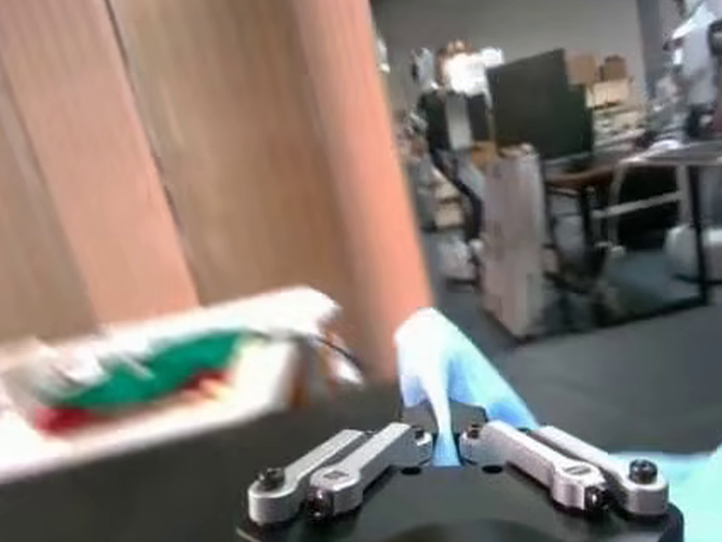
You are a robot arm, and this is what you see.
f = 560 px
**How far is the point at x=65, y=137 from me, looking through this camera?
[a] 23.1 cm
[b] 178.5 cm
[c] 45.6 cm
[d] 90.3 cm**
b

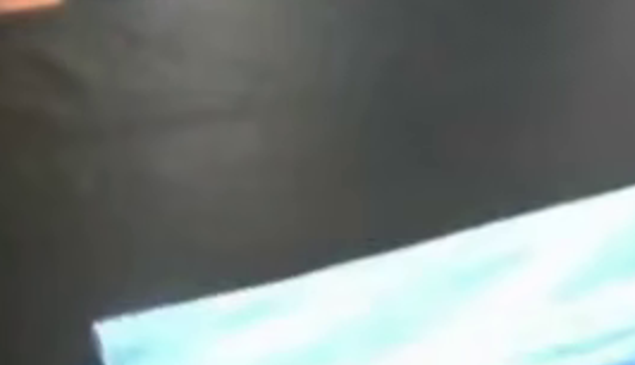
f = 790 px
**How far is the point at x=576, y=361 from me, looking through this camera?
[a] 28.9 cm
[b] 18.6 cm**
a

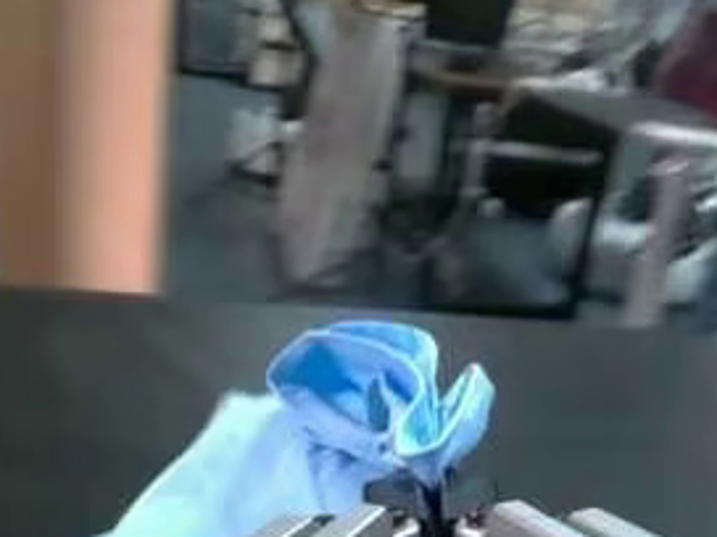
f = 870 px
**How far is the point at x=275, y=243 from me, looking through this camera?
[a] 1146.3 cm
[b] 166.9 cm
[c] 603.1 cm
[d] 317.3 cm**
d

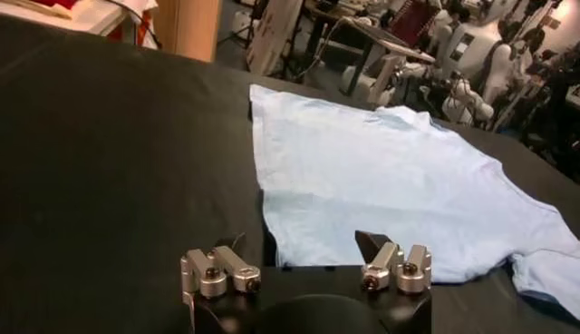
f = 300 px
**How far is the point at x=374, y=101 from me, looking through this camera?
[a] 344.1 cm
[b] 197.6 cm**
b

